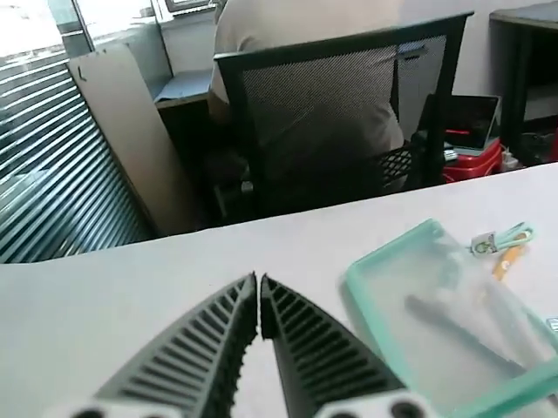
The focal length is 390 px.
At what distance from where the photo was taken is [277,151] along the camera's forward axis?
0.893 metres

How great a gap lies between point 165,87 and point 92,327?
1483 mm

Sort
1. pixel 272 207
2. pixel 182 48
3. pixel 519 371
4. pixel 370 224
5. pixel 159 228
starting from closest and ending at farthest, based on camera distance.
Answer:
pixel 519 371 → pixel 370 224 → pixel 272 207 → pixel 159 228 → pixel 182 48

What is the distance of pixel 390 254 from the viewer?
47.9 cm

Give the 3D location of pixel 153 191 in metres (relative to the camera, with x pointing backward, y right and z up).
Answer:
(-1.233, -0.395, 0.060)

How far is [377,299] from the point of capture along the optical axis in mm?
423

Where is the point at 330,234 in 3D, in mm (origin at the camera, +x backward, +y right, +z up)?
(-535, 68, -33)

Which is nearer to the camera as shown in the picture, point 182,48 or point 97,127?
point 97,127

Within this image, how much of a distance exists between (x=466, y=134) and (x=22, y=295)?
4.556 feet

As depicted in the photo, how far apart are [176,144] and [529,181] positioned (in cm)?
132.1

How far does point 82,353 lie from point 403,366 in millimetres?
332

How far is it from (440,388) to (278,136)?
64.8cm

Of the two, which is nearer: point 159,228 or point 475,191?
point 475,191

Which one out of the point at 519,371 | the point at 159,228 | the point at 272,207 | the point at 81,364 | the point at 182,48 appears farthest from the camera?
the point at 182,48

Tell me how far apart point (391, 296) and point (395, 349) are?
2.71 inches

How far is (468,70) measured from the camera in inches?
86.77

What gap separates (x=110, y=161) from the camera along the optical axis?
1119 millimetres

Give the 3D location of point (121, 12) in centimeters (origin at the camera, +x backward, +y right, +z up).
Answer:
(-141.4, -56.8, 70.9)

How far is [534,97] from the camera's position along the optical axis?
2182 mm

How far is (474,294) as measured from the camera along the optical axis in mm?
406

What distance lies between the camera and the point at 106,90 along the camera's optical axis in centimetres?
111.4

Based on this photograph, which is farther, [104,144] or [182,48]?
[182,48]

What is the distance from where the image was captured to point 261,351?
0.391m
